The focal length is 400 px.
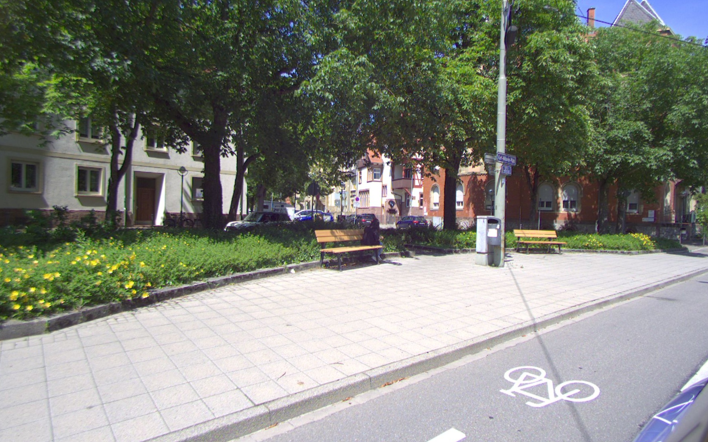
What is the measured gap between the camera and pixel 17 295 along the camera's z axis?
13.3ft

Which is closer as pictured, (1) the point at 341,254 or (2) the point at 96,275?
(2) the point at 96,275

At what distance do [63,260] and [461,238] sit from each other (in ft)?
40.2

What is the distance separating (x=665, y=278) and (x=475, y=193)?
26330 mm

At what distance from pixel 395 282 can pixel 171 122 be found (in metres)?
7.99

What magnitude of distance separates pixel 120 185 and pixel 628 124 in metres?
27.7

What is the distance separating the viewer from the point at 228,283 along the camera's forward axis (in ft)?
21.7

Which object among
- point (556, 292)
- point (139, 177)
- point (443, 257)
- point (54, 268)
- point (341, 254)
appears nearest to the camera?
point (54, 268)

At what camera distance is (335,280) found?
742 cm

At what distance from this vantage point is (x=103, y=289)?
4.88 meters

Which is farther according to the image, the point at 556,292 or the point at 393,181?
the point at 393,181

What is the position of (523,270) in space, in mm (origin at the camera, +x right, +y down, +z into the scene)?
(4325, 1211, 10294)

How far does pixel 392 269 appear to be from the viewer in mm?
9178

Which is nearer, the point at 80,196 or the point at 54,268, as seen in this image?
the point at 54,268

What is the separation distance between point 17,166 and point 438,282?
2770cm

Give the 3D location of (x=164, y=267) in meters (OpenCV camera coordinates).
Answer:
(-2.83, 0.66, 5.91)

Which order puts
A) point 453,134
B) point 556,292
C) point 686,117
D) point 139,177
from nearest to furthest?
point 556,292 → point 453,134 → point 686,117 → point 139,177

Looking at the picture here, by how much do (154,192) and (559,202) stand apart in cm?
3297

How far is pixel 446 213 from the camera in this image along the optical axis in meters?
20.1

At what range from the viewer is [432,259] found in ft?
37.0

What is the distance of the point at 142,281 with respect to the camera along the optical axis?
5572 mm

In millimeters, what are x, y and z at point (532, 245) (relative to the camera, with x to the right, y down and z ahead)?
(6955, 915, 15733)

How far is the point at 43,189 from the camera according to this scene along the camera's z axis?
21082 mm
